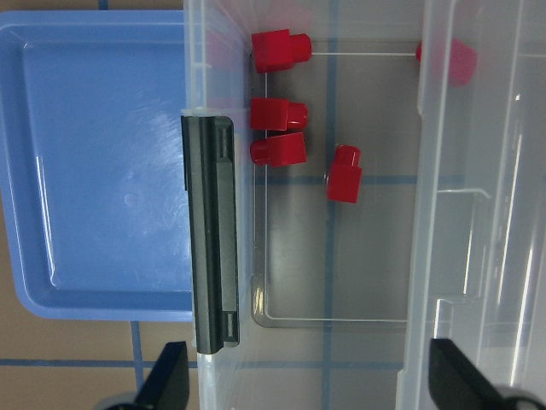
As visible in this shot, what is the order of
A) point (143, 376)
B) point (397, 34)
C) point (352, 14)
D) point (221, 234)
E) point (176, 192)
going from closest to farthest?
point (221, 234)
point (352, 14)
point (397, 34)
point (176, 192)
point (143, 376)

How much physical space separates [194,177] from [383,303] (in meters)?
0.31

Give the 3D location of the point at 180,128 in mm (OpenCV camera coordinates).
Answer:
(-105, -86, 437)

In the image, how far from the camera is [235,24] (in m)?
0.33

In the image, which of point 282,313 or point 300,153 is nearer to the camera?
point 300,153

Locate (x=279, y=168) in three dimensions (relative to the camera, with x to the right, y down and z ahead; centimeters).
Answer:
(0.5, -4.2, 44.3)

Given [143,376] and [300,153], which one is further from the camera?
[143,376]

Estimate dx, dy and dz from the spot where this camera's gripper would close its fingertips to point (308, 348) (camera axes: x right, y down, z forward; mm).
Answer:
(29, 120, 333)

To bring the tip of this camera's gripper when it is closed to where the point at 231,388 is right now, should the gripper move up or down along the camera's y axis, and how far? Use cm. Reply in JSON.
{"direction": "down", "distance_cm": 11.1}

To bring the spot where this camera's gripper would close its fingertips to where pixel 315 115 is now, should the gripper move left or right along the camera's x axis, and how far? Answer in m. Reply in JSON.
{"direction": "right", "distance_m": 0.031}

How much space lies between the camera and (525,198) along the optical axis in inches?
17.51

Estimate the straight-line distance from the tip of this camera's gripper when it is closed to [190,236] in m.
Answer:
0.14

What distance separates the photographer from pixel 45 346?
50.1 cm

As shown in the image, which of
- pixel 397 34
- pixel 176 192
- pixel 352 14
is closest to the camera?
pixel 352 14

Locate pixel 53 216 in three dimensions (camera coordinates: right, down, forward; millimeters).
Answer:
(-259, 12, 462)

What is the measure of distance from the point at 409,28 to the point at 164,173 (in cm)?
30.2

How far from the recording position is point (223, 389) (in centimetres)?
33.6

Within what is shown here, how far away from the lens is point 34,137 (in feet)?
1.45

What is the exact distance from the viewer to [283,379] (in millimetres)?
504

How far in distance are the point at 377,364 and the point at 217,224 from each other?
1.081 feet

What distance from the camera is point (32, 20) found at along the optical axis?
0.39m

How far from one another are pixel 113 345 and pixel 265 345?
193mm

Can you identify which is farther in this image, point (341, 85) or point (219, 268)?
point (341, 85)

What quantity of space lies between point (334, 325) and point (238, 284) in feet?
0.75

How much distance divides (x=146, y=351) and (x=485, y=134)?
0.48 m

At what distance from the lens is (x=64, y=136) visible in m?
0.44

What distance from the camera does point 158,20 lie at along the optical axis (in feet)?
1.28
